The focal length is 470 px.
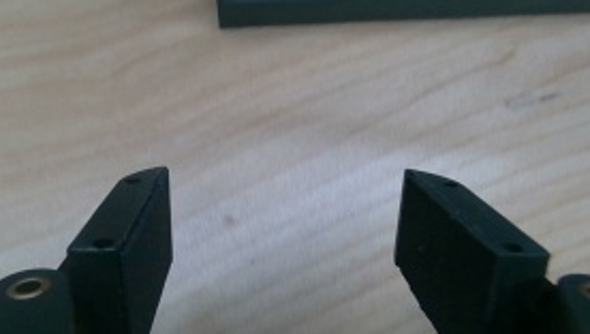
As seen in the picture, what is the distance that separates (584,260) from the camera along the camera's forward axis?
141mm

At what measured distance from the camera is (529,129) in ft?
0.533

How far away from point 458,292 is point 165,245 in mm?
57

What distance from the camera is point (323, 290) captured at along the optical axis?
0.129 m

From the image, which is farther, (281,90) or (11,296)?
(281,90)

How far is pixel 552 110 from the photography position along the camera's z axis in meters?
0.167

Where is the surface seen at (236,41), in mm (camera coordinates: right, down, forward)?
(-22, -46, 172)

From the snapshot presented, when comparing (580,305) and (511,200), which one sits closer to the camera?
(580,305)

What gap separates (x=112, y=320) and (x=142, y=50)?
0.122 m

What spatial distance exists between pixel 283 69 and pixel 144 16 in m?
0.059

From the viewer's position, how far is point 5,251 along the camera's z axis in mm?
125

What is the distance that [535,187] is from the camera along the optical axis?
0.497ft

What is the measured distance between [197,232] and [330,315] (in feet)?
0.144

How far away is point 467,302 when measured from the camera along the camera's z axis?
79mm

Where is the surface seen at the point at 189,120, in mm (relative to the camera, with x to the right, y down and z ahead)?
(-36, -15, 153)

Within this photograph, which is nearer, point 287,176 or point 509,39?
point 287,176

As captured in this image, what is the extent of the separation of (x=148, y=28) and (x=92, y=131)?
49mm

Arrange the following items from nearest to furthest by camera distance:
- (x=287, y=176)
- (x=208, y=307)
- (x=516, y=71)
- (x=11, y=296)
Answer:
1. (x=11, y=296)
2. (x=208, y=307)
3. (x=287, y=176)
4. (x=516, y=71)

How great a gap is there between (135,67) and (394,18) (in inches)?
3.88

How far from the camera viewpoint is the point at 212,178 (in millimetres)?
143

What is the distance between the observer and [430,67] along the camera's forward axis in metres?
0.173

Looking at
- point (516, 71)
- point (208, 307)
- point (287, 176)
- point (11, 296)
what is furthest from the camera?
point (516, 71)

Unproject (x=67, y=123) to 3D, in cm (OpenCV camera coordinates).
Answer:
(-7.6, -1.5, 14.8)
